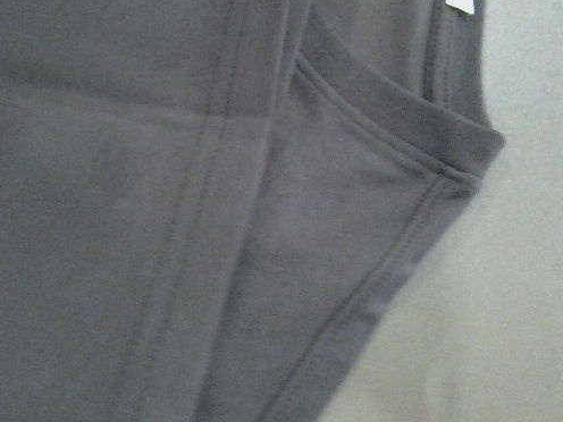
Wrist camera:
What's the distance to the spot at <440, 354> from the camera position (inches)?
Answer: 6.9 in
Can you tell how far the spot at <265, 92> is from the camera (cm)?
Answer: 17.1 cm
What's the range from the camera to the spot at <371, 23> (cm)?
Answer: 18.7 cm
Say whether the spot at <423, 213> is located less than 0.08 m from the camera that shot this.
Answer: no
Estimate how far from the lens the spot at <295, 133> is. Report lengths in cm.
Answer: 17.2 cm
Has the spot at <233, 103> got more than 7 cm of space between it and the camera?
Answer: yes
